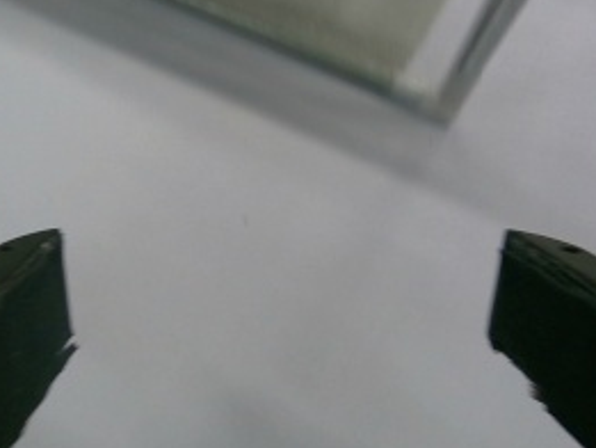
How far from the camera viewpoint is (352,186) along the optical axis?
21.5cm

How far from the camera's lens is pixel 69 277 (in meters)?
0.174

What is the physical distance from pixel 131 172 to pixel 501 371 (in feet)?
0.522

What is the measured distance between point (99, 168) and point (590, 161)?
0.218 meters

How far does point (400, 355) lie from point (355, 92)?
0.414 feet

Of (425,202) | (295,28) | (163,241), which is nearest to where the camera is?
(163,241)

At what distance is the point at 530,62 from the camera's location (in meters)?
0.272

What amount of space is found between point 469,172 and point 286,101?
0.087 meters

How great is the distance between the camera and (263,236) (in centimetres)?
19.6

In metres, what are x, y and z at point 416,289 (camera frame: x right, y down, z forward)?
(0.044, 0.025, 0.195)

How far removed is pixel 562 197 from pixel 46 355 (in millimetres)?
217

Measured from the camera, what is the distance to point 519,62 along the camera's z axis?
0.887 ft

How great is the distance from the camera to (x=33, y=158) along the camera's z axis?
0.197m

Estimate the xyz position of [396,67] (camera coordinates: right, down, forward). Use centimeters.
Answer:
(4.7, -7.7, 25.3)

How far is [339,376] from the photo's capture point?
0.567ft

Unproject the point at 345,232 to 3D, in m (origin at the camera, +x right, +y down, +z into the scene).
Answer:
(0.018, 0.003, 0.203)

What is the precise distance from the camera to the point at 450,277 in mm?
199

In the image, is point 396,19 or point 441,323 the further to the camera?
point 396,19

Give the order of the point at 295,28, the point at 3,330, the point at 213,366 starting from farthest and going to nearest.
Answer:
the point at 295,28
the point at 213,366
the point at 3,330

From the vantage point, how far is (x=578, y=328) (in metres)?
0.078

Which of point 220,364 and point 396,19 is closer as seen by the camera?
point 220,364

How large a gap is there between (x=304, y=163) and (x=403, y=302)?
71 millimetres
